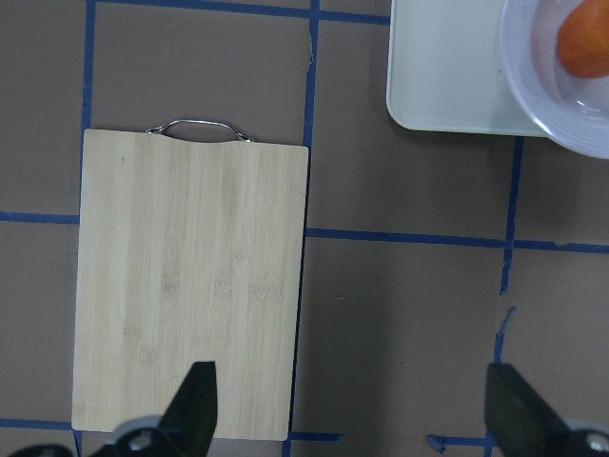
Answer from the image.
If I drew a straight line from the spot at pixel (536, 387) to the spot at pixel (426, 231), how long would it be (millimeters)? Best guess: 228 mm.
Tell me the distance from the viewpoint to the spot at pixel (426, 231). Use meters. The spot at pixel (426, 231) sits about 0.499 m away.
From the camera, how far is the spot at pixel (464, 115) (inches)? Somewhere near 19.2 in.
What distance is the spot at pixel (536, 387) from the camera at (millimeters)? About 518 mm.
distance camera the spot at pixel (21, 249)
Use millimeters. Roughly 488 mm from the viewpoint.
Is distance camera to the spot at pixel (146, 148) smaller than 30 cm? no
